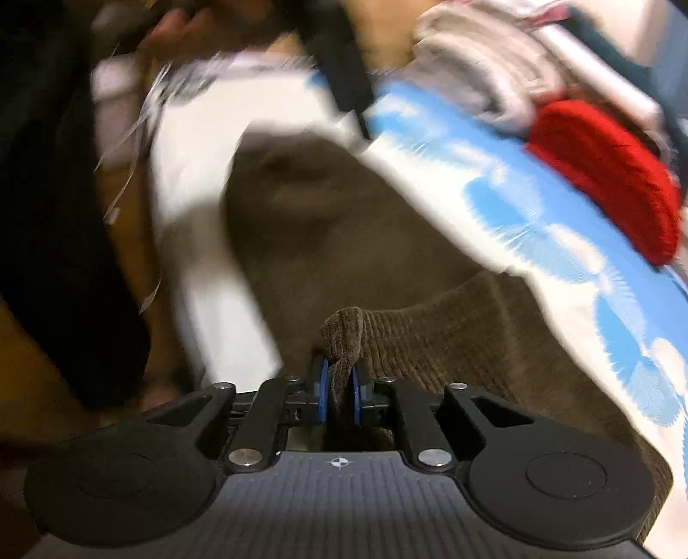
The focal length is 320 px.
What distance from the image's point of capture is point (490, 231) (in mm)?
427

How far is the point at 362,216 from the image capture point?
326mm

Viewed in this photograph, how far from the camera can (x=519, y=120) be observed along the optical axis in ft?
2.64

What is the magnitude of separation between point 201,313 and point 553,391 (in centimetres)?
30.1

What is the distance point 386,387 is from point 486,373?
0.414 ft

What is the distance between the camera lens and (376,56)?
1037mm

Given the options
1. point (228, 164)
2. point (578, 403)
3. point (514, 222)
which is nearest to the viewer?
point (578, 403)

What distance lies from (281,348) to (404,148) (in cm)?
47.0

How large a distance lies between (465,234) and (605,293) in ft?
0.96

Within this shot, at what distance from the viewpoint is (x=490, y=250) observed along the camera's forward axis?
1.287 ft

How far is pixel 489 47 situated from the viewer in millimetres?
782

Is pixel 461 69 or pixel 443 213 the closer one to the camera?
pixel 443 213

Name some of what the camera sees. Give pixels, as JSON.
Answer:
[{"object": "pants", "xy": [344, 331]}]

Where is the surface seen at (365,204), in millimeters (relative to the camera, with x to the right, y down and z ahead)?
(25, -93, 340)

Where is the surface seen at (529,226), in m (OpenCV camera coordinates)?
(0.319, -0.107, 0.474)

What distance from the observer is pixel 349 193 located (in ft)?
1.13

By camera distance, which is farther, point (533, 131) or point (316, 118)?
point (533, 131)

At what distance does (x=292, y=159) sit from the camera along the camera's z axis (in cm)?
34.6
